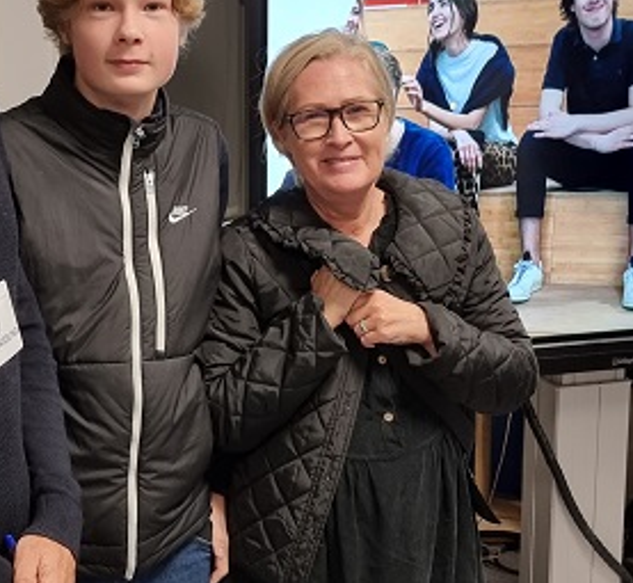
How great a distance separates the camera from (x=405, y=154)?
2.33 meters

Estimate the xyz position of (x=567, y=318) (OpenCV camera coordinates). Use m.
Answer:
(0.50, 0.06, 2.53)

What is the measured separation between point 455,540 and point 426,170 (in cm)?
86

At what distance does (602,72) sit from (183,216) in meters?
1.20

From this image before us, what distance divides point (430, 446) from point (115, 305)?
1.54 feet

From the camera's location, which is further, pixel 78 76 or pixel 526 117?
pixel 526 117

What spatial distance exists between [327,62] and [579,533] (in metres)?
1.53

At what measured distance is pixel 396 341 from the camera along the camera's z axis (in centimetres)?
157

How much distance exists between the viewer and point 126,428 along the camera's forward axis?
1.47m

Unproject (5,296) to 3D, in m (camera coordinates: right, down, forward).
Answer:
(-0.32, 0.00, 1.28)

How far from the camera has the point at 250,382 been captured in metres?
1.55

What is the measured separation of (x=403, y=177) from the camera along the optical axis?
172 centimetres

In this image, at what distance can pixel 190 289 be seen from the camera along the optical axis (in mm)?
1533

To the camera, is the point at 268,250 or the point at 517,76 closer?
the point at 268,250

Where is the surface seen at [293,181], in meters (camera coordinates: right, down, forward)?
(-0.03, -0.16, 1.91)

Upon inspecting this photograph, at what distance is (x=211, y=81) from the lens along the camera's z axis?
3.64 m

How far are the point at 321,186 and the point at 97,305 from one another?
0.34m

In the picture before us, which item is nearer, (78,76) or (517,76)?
(78,76)

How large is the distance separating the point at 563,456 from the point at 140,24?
1.62 meters

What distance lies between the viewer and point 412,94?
7.73 feet

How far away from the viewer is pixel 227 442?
5.18 feet
